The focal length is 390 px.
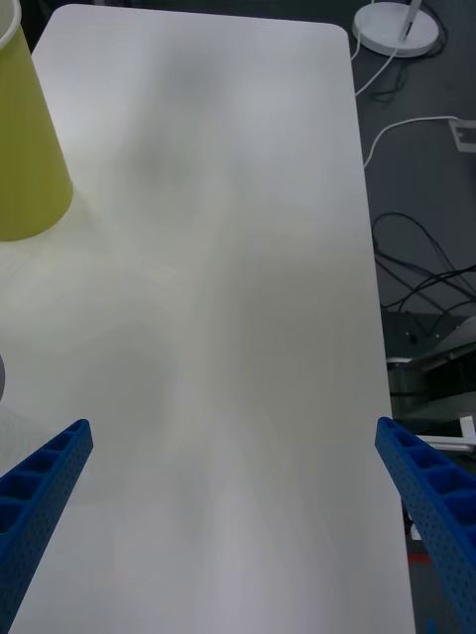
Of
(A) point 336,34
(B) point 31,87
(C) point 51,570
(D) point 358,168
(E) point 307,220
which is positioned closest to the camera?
(C) point 51,570

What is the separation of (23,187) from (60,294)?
0.137 metres

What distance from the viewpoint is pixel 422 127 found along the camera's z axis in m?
1.811

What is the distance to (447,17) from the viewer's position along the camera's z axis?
2266 mm

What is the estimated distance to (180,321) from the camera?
486 mm

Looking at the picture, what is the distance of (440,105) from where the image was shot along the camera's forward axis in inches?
74.00

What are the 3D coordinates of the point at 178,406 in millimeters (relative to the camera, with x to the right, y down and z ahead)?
(-64, 98, 437)

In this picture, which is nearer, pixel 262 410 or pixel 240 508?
pixel 240 508

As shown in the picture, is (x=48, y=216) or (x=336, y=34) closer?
(x=48, y=216)

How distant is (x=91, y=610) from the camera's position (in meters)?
0.348

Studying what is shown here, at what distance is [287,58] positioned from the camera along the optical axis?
764 mm

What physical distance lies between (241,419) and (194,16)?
0.869 m

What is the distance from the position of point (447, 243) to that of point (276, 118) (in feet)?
3.641

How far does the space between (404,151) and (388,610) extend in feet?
5.980

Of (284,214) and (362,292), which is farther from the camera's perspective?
(284,214)

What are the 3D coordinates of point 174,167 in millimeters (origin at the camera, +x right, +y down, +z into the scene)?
(-98, -238, 611)

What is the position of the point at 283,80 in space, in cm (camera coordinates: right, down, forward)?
(8.8, -45.0, 72.9)

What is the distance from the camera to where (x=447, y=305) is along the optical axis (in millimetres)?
1360

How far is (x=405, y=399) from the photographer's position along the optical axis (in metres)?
0.807

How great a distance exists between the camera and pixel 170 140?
641mm

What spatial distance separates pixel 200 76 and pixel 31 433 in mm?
674

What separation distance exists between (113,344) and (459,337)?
0.611 m

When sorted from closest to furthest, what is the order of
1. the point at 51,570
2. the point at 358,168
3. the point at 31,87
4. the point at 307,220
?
the point at 51,570 < the point at 31,87 < the point at 307,220 < the point at 358,168
